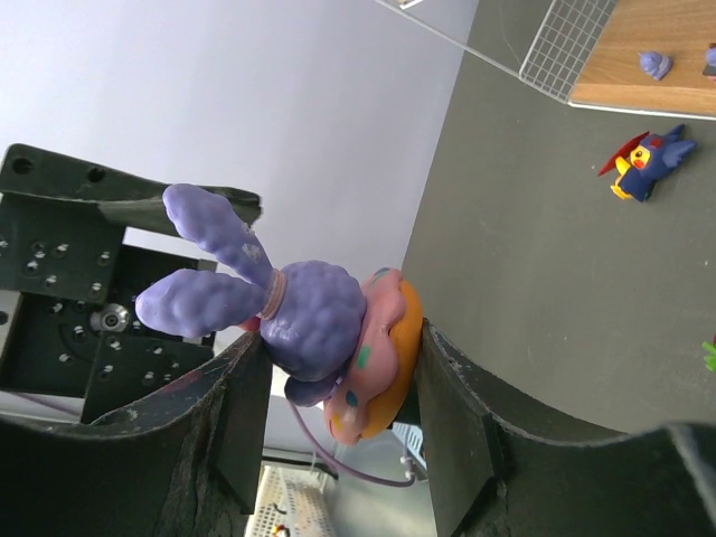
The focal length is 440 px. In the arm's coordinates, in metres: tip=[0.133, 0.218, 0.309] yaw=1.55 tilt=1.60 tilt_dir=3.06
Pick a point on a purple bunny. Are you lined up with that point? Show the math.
Purple bunny: at (309, 304)
Spot straight below the gripper: right of the picture
Error right in the picture ≈ 0.022 m, after correcting for the viewing angle (in raw pixels, the point is left of the landing spot)
Error up in the picture ≈ -0.013 m
Picture right, in the arm's axes = (cos(yaw), sin(yaw)) = (cos(1.55), sin(1.55)) = (0.021, 1.000)
Picture up, in the arm's axes = (-sin(yaw), cos(yaw)) = (-1.000, 0.021)
Move = error right * picture right + error up * picture up = 0.022 * (0.021, 1.000) + (-0.013) * (-1.000, 0.021) = (0.013, 0.022) m
Target = tip + move = (0.133, 0.218) + (0.013, 0.022) = (0.146, 0.240) m
Length of the move = sqrt(0.013^2 + 0.022^2) = 0.026 m
Lined up (within 0.02 m)? 0.026 >= 0.02, so no
